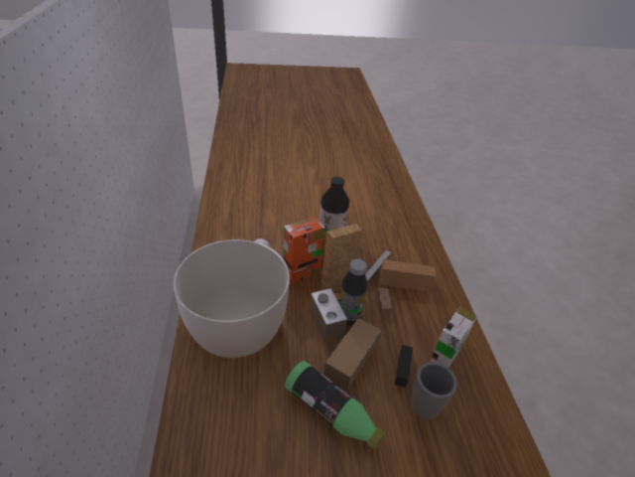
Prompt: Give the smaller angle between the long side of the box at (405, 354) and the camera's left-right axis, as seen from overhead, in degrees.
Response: about 74°

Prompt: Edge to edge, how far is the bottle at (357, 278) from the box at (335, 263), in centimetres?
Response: about 4.6 centimeters

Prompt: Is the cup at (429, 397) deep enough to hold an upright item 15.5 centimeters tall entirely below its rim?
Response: no

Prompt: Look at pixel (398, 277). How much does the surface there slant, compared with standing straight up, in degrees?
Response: about 0°

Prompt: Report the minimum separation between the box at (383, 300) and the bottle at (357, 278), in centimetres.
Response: about 4.1 centimeters

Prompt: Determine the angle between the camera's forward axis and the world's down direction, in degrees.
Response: about 49°

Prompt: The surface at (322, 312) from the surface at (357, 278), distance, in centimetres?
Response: about 9.5 centimeters

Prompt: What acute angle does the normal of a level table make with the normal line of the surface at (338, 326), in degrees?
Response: about 89°

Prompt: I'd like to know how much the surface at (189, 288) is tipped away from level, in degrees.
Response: about 83°

